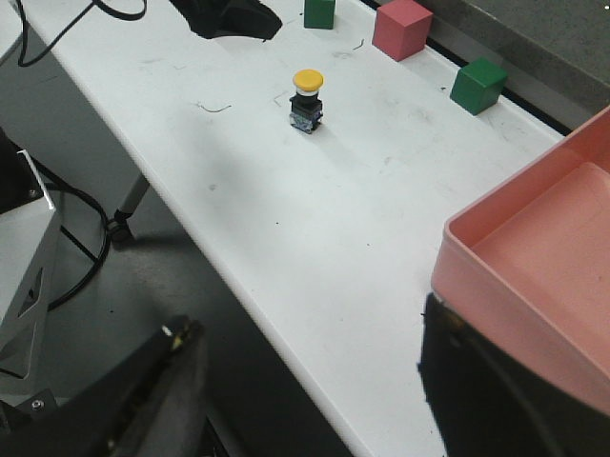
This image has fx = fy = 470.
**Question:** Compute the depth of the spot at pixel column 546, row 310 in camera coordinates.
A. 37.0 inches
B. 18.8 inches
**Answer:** B. 18.8 inches

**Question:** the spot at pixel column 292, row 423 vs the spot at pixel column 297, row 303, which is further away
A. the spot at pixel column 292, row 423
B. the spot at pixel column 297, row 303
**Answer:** A. the spot at pixel column 292, row 423

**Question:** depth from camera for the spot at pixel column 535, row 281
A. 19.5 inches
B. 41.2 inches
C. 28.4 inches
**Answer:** A. 19.5 inches

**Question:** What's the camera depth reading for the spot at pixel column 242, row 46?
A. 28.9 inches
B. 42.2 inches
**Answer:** A. 28.9 inches

